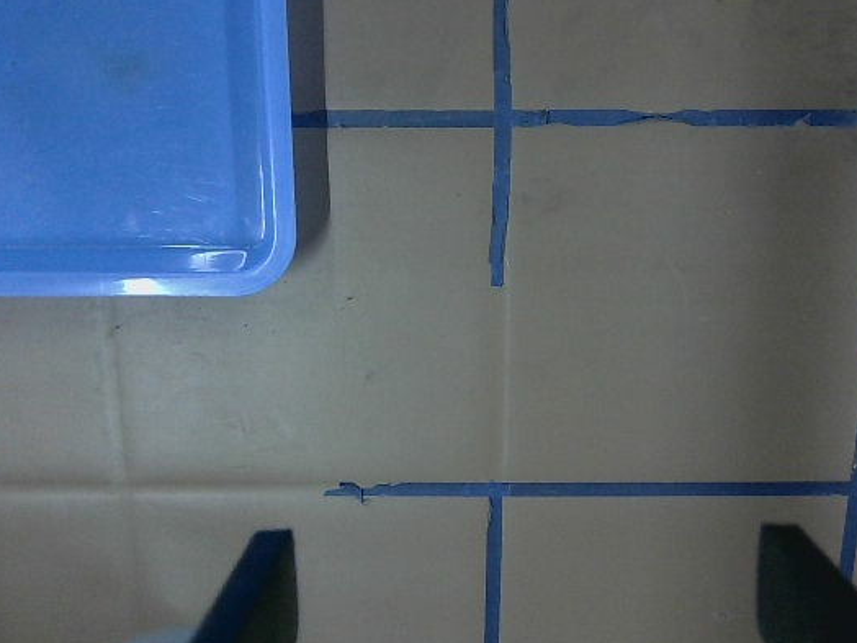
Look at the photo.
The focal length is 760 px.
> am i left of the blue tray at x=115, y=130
no
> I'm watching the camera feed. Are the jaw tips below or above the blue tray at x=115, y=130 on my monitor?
In the shot, the jaw tips are below the blue tray at x=115, y=130.
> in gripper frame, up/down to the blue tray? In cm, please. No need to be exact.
Jog 11 centimeters up.
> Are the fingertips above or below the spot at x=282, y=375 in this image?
In the image, the fingertips are below the spot at x=282, y=375.
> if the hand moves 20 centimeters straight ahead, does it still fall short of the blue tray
yes
